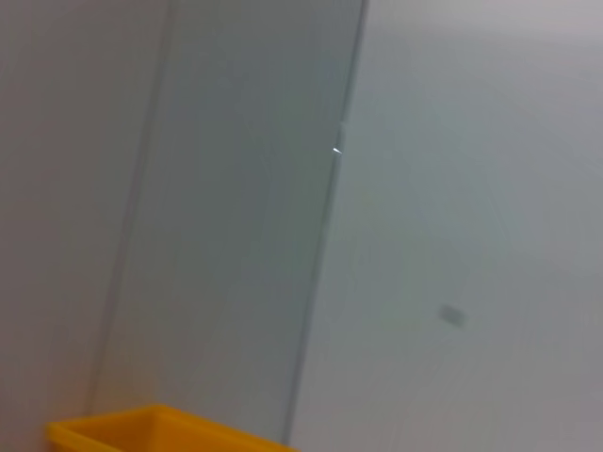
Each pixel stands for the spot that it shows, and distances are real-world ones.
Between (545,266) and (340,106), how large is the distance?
34.6 centimetres

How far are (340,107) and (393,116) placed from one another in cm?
8.2

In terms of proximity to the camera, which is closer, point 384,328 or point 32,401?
point 32,401

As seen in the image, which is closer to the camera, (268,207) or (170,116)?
(170,116)

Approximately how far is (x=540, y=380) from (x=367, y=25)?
55.0cm

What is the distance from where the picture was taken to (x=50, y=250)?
1.347ft

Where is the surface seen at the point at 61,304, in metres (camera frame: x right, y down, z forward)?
(-0.172, 0.056, 0.426)

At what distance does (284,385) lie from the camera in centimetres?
78.4

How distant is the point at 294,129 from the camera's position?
0.704 meters

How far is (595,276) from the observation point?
0.714 meters

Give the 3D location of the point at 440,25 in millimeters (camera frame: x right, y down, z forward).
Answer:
(209, -292, 831)

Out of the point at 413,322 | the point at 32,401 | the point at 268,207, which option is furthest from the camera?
the point at 413,322

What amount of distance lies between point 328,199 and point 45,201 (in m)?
0.478

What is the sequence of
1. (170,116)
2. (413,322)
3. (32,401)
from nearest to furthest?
(32,401), (170,116), (413,322)

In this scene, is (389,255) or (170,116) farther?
(389,255)

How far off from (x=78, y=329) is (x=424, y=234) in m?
0.498

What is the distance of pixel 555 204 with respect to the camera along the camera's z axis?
2.439 ft

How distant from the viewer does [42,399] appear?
424mm

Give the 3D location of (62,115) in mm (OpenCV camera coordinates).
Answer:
(-162, -79, 403)

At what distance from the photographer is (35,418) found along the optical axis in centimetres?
42.1

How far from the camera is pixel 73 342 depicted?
1.450ft

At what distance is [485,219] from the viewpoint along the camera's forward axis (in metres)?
0.771

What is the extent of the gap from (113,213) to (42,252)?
0.069m
